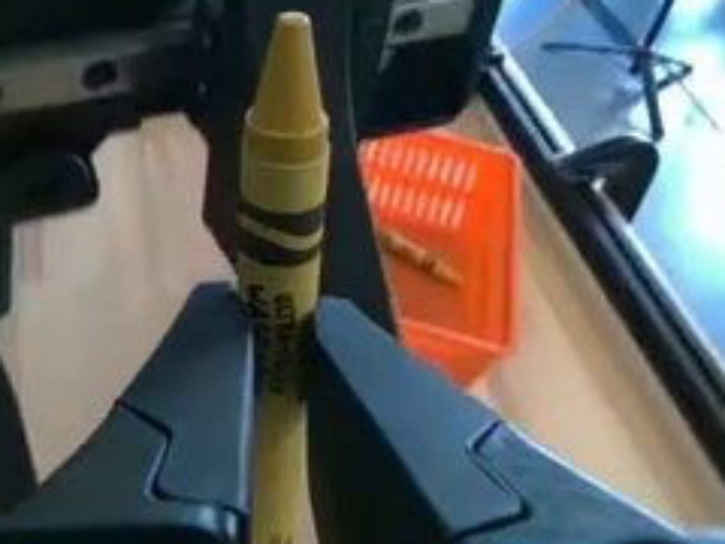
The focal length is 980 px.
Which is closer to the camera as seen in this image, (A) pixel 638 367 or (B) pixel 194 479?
(B) pixel 194 479

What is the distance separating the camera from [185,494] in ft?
0.208

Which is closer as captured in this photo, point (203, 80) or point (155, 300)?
point (203, 80)

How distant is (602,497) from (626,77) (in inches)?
103.67

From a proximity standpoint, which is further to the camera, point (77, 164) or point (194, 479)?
point (77, 164)

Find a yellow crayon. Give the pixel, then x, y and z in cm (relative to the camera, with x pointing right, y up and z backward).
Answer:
(279, 197), at (-0.8, 0.7, -9.5)

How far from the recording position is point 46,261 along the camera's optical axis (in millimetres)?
482

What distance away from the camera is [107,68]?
16.2 centimetres

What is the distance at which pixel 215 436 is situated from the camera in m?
0.071

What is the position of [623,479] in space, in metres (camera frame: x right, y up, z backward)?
(0.115, -0.092, -0.481)

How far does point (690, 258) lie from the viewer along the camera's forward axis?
210.2 centimetres

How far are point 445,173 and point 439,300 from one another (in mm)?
75

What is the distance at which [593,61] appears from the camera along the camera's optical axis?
8.488 ft

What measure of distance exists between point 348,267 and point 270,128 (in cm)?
4.1

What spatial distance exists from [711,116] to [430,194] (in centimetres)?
217.1

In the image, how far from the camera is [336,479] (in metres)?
0.088

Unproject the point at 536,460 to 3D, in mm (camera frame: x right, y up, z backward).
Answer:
(12, -13, -74)

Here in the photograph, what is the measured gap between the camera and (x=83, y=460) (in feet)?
0.218
